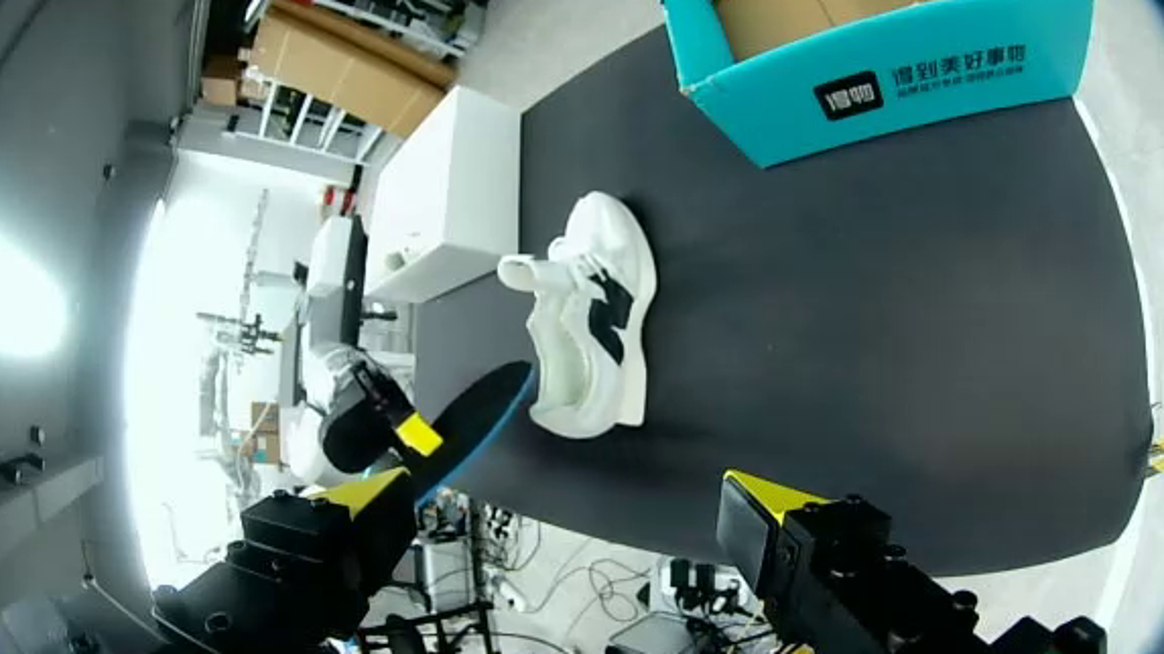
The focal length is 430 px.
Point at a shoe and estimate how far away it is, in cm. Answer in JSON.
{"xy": [590, 325], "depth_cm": 43.3}
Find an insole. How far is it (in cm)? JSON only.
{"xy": [470, 417], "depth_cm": 37.7}
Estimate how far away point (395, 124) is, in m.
3.382
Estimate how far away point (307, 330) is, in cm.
212.5
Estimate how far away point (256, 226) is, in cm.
328.6
